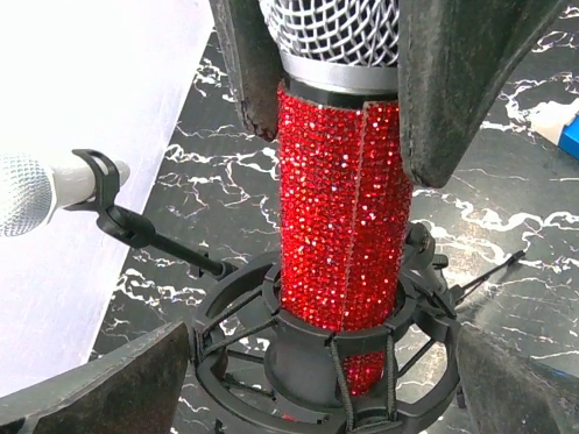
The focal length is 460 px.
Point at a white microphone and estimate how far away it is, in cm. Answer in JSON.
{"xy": [14, 190], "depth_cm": 20.2}
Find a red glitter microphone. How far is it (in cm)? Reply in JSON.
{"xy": [345, 189], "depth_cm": 11.2}
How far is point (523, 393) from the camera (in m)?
0.100
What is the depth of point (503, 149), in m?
0.538
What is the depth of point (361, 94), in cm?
10.1
